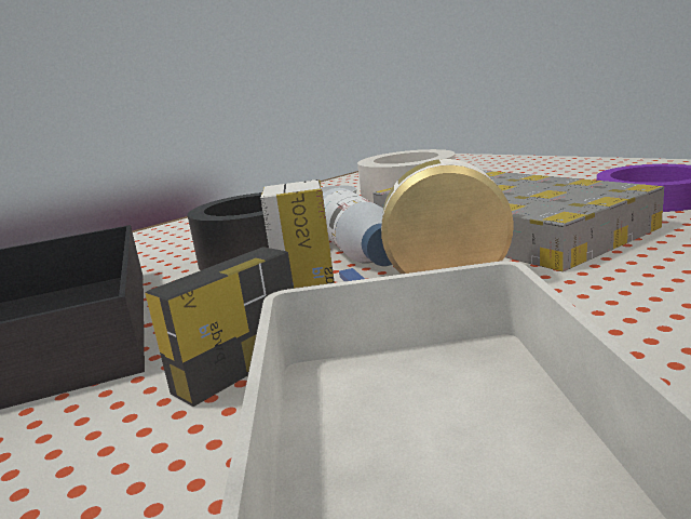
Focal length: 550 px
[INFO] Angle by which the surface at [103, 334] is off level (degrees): 90
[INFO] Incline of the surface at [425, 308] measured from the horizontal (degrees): 90
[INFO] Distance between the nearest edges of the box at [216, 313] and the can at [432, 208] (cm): 8.1
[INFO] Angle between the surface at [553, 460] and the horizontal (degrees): 0
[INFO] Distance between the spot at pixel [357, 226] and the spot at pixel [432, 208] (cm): 8.2
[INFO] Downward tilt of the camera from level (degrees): 18
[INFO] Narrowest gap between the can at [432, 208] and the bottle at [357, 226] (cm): 0.5
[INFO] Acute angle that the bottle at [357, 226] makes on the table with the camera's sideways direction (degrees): 73
